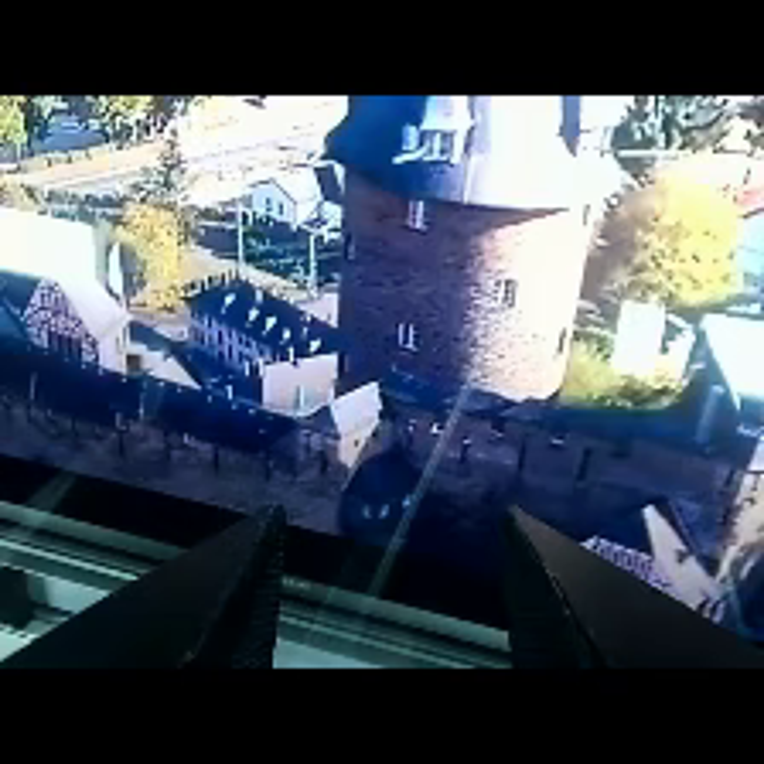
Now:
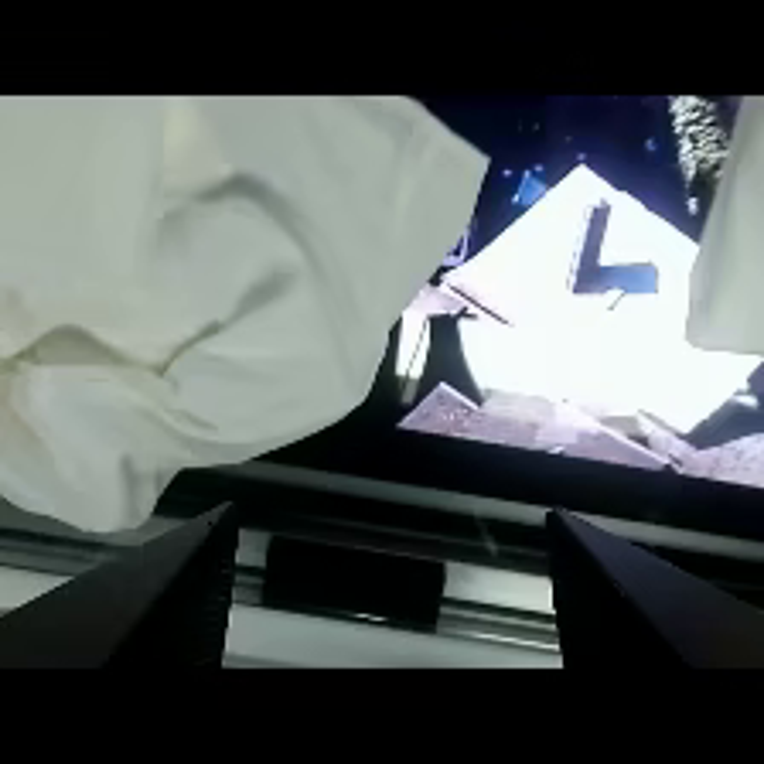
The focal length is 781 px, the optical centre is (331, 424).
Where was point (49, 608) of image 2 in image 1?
on the gripper
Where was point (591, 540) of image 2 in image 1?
on the gripper
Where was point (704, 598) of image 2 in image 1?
on the gripper
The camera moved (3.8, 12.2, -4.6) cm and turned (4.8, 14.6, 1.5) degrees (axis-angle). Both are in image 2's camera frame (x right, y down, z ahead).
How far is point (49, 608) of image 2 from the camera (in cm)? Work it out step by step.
Same point in image 1: it moves with the camera, so can't triangulate
Estimated depth ≈ 11.8 cm
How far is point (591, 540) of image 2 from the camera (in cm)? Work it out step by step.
Same point in image 1: it moves with the camera, so can't triangulate
Estimated depth ≈ 16.0 cm
